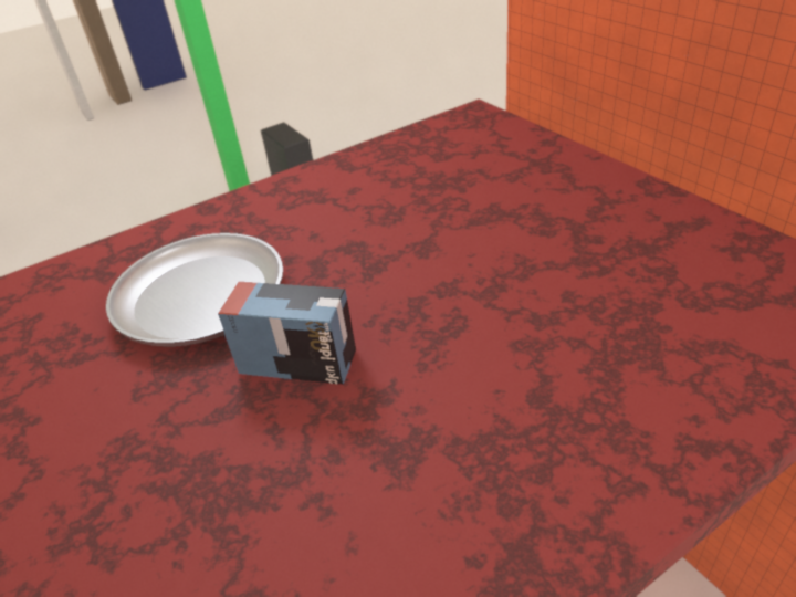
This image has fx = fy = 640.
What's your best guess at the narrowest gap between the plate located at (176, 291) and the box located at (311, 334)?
1 cm
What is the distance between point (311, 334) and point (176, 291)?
21 cm
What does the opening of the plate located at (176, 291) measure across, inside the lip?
16 cm
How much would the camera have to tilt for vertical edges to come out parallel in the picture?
39°
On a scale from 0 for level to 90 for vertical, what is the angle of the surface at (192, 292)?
0°
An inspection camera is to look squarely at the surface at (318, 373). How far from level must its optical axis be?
0°
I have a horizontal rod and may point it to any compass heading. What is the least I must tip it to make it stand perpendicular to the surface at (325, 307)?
90°
